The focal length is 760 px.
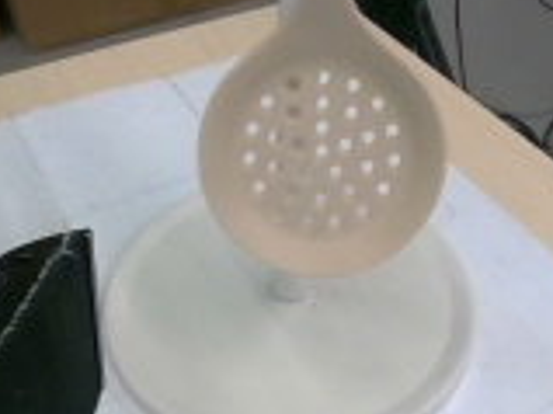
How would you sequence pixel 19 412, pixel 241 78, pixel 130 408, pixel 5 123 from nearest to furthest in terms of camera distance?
pixel 19 412, pixel 241 78, pixel 130 408, pixel 5 123

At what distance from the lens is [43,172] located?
53.2 centimetres

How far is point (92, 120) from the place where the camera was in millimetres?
578

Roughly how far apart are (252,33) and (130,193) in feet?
0.856

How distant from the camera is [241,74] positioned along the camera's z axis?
1.016 ft

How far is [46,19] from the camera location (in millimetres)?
1907

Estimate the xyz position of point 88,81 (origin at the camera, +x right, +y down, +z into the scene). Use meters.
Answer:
(-0.158, -0.105, 0.644)

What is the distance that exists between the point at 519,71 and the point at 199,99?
4.802 ft

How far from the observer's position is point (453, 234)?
1.572 ft

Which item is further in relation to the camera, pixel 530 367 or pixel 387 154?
pixel 530 367

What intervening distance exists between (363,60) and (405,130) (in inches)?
1.33

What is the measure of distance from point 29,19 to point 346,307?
1685 millimetres

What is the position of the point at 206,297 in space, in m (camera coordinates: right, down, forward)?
(-0.039, 0.051, 0.426)

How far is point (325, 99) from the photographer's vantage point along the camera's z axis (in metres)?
0.315

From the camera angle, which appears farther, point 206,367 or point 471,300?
point 471,300

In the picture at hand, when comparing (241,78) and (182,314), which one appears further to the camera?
(182,314)

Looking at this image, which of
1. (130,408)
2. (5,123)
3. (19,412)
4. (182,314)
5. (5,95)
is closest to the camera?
(19,412)

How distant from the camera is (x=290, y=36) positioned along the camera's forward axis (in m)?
0.303

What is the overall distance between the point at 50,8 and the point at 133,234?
1572 mm

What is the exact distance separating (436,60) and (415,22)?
0.099m

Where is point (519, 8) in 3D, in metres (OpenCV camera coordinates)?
(0.674, -0.547, 2.126)

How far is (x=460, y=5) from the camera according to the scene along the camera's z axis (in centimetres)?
214.4

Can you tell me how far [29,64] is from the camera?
6.218ft
